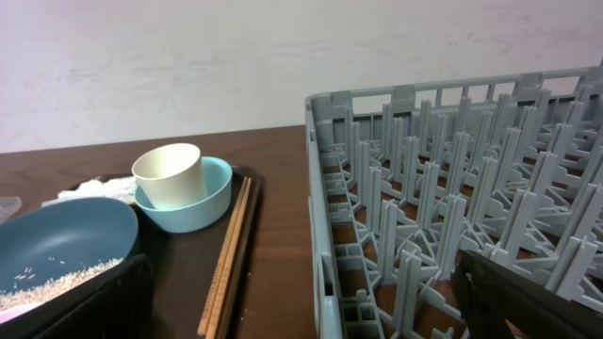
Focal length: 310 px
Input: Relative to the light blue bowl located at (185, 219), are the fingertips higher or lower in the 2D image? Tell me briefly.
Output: In the 2D image, the fingertips appear lower than the light blue bowl located at (185, 219).
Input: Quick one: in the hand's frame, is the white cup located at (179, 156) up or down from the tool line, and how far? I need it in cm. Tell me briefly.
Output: You'd move 6.8 cm down.
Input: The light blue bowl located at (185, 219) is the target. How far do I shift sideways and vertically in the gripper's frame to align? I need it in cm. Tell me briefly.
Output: Move 13.0 cm left and 12.5 cm down.
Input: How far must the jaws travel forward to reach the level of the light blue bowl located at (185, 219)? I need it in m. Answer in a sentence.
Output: The fingertips would come level with the light blue bowl located at (185, 219) after a forward move of 0.217 m.
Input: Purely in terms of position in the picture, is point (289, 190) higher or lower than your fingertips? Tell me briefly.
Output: Point (289, 190) is higher in the picture.
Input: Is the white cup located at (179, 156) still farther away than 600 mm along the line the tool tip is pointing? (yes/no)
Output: no
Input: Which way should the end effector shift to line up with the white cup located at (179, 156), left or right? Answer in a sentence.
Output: To reach the white cup located at (179, 156), the hand has to go left.
